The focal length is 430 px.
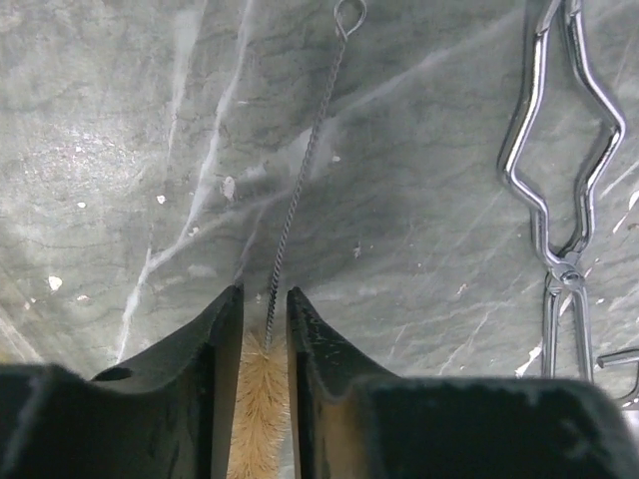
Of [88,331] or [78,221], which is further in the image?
[88,331]

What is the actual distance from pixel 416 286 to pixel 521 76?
7.6cm

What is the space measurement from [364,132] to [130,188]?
0.224ft

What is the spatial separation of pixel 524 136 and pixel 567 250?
55 millimetres

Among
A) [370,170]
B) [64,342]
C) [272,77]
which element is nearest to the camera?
[272,77]

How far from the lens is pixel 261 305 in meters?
0.154

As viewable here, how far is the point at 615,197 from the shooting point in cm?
15.2

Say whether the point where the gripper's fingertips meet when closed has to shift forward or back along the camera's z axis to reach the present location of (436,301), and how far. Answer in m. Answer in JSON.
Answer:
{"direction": "forward", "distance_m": 0.020}

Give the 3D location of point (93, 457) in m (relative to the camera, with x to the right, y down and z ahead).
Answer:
(-0.019, 0.019, 0.035)

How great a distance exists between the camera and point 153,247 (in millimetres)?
132

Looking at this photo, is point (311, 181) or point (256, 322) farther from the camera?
point (256, 322)

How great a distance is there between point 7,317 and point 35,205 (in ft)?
0.163

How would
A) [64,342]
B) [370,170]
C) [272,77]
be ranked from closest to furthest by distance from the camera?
[272,77] < [370,170] < [64,342]

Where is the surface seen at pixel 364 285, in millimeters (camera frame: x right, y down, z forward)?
(16, 17, 157)

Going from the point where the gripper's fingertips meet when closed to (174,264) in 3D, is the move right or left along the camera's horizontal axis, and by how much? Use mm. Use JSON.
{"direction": "left", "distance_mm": 28}

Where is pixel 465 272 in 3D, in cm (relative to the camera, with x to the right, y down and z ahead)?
(5.3, 1.2, 16.1)

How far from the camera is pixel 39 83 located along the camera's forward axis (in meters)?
0.099

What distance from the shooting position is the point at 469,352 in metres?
0.190

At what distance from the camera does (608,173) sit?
145mm

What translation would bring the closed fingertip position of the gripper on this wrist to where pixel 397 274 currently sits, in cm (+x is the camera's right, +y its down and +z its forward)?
(4.7, -0.6, 0.8)

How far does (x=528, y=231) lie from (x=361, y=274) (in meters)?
0.059

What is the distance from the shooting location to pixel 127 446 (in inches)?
1.66

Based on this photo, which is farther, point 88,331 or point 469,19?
point 88,331

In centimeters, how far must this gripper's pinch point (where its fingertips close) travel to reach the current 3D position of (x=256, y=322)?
1.6

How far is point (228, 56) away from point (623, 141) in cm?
12.1

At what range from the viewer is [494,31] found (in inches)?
4.40

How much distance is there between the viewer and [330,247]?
0.472 ft
